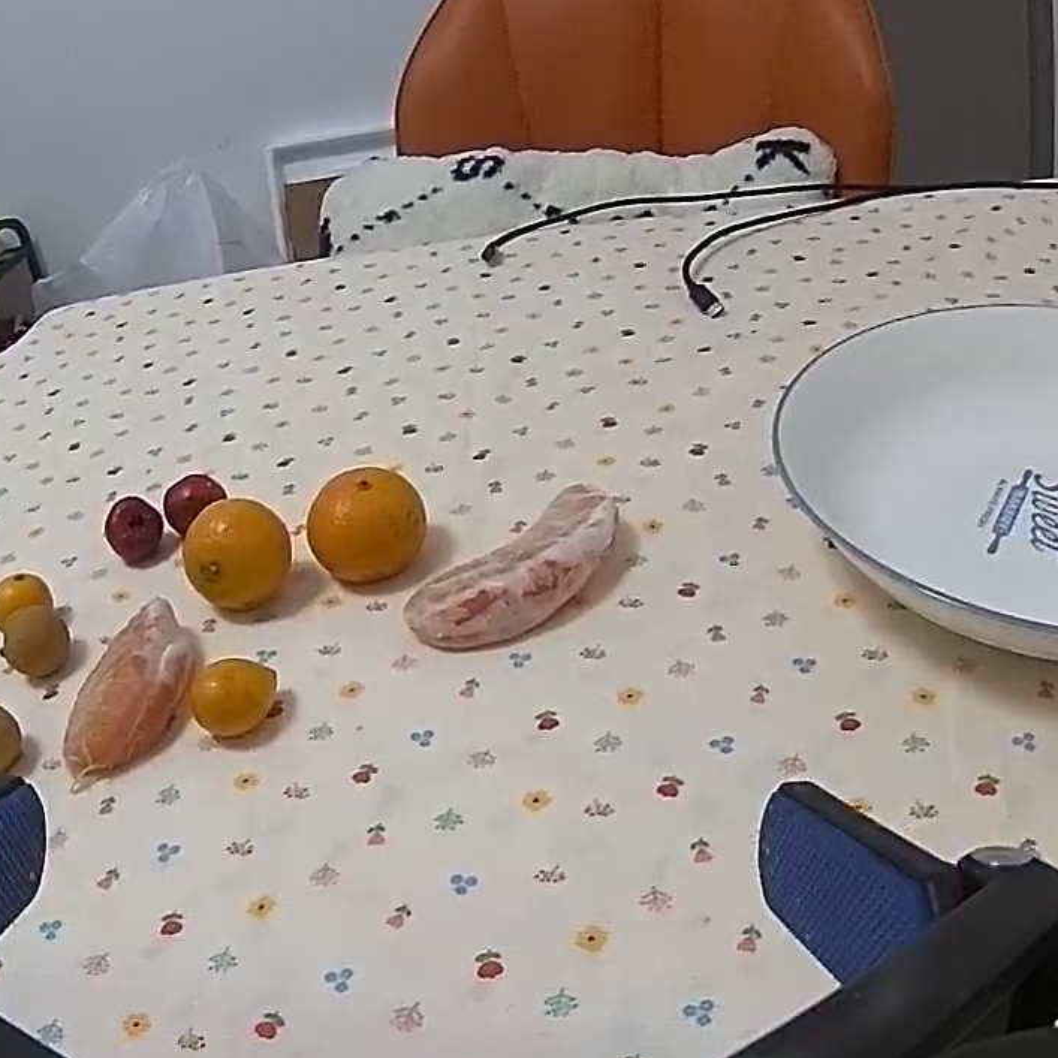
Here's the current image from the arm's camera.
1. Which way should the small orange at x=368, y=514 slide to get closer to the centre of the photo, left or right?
right
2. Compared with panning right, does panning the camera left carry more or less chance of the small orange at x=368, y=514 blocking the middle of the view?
more
